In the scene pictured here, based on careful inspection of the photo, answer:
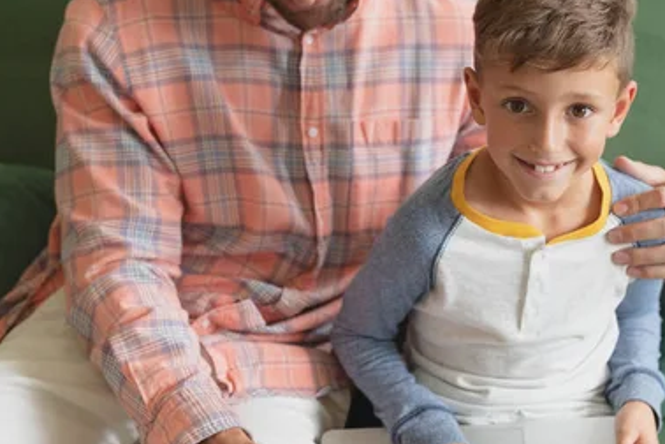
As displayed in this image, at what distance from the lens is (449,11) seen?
1303 millimetres

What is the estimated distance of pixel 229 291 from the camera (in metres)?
1.34

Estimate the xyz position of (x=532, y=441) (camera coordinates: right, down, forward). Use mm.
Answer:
(223, 245, 1149)

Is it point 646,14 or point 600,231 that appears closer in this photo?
point 600,231

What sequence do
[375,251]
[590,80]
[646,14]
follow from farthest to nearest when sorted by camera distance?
[646,14] > [375,251] > [590,80]

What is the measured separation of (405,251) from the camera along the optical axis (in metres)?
1.13

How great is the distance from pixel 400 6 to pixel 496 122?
31 centimetres

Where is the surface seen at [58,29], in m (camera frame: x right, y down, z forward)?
(-0.39, -0.28, 1.52)

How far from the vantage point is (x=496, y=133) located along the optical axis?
41.2 inches

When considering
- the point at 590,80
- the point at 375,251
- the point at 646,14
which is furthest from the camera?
the point at 646,14

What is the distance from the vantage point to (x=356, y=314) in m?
1.21

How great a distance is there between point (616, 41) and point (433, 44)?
0.33 meters

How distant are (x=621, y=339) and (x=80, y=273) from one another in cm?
66

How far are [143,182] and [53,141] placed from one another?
372mm

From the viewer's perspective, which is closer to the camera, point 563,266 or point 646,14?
point 563,266

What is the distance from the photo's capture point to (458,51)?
1302 mm

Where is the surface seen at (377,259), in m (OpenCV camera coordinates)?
(0.05, 0.04, 1.16)

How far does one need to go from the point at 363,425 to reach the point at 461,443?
276 mm

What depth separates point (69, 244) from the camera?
129 centimetres

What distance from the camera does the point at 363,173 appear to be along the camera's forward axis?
1.30 metres

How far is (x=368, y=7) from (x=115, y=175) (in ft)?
1.21

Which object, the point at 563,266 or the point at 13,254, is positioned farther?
the point at 13,254

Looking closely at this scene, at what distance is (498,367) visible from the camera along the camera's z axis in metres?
1.18
